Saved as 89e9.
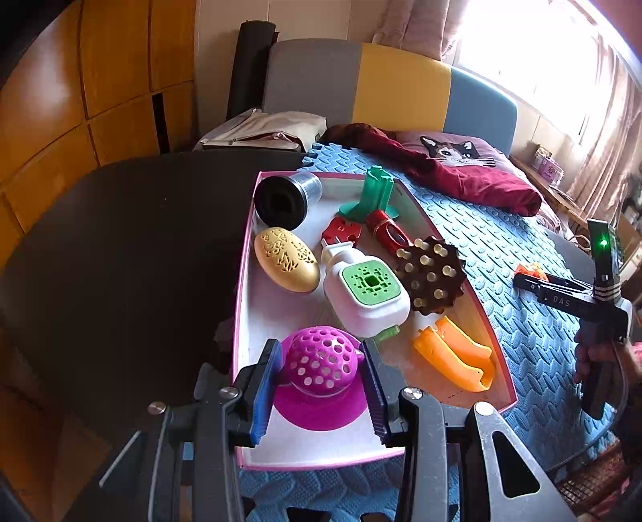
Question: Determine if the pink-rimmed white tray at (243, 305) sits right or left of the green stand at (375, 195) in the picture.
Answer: Left

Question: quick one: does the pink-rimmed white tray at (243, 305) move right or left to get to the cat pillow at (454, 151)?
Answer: Right

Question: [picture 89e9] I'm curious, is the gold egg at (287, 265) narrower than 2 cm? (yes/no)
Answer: No

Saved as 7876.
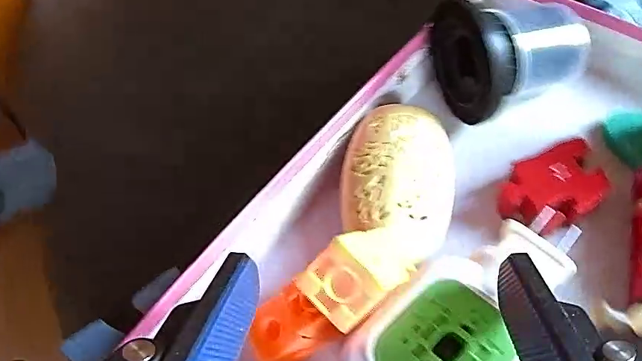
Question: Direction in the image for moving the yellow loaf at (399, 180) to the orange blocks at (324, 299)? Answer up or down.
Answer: Down

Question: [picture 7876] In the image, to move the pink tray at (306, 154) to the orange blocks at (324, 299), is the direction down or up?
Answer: Down

